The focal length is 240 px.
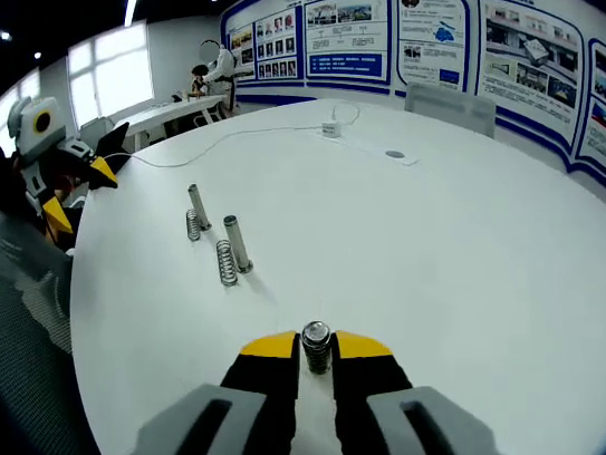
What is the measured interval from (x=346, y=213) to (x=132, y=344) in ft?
0.900

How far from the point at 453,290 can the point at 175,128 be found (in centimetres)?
311.9

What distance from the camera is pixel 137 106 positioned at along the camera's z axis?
317.4 centimetres

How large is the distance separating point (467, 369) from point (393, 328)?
0.072 meters

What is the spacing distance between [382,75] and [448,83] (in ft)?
2.255

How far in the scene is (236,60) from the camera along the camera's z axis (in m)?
3.459

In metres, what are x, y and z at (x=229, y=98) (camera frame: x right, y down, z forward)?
(-0.847, -1.433, 2.257)

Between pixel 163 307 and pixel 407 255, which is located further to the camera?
pixel 407 255

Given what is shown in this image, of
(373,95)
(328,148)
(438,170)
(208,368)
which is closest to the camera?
(208,368)

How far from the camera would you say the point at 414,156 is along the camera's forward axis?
43.3 centimetres

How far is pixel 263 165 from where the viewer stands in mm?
414

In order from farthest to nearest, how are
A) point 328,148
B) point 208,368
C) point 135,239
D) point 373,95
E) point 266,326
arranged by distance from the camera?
point 373,95 → point 328,148 → point 135,239 → point 266,326 → point 208,368

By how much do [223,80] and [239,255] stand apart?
2.708 meters

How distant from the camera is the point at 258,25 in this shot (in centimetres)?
263.6

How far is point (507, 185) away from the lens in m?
0.336

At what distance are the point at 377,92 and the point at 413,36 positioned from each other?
0.741 metres

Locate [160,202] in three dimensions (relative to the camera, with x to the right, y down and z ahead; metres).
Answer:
(-0.237, -0.040, 0.336)

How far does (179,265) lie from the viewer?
0.225 metres

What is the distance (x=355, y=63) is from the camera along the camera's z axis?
1995 millimetres

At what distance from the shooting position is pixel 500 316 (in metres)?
0.146

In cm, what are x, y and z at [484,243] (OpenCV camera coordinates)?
(21.9, 2.1, 22.1)

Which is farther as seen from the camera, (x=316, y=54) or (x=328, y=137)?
(x=316, y=54)

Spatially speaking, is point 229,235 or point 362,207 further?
point 362,207
